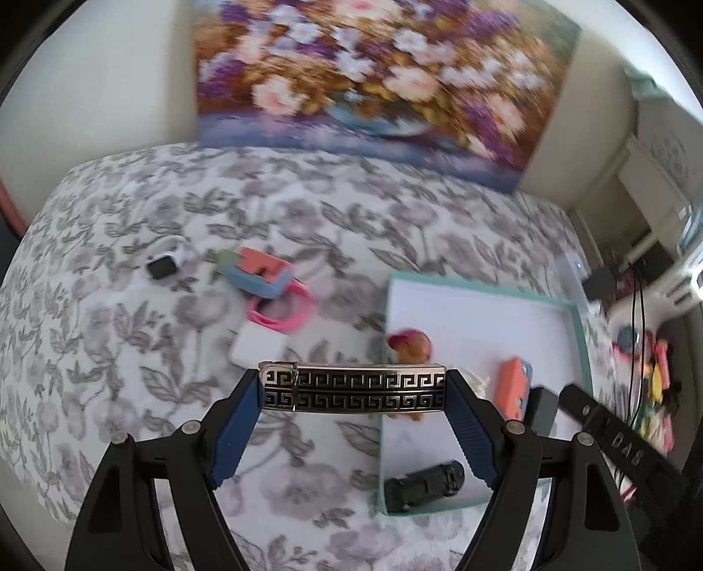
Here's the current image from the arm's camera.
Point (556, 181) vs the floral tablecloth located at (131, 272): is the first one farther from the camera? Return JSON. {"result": true}
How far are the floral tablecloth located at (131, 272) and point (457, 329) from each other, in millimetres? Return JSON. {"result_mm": 408}
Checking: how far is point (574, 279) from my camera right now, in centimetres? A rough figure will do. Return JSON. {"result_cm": 33}
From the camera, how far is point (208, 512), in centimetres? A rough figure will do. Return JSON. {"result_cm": 4}
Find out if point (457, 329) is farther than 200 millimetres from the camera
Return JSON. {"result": true}
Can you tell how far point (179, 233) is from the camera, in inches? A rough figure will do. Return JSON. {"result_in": 12}
